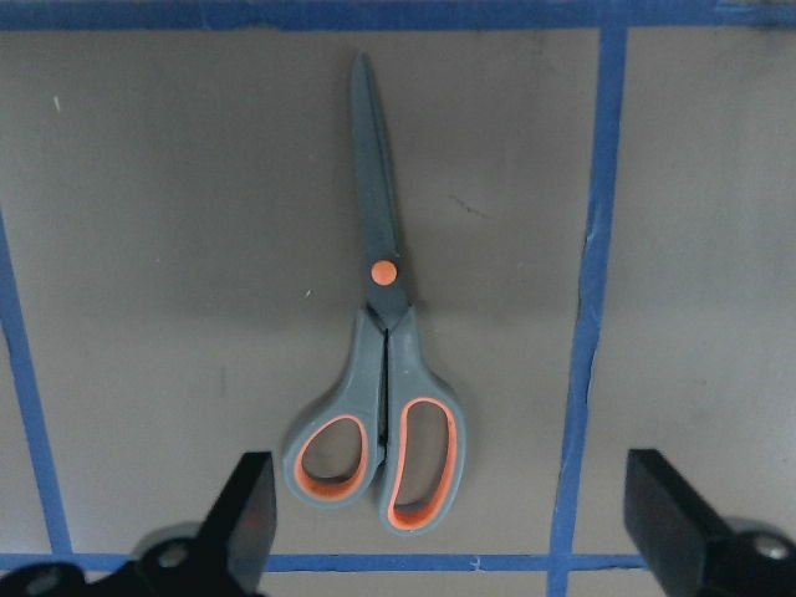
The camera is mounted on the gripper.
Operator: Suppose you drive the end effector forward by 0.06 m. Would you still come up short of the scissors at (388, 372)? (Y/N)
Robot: Y
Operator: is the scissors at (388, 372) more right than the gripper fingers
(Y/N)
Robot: N
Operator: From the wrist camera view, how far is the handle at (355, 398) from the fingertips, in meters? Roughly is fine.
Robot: Distance is 0.08 m.
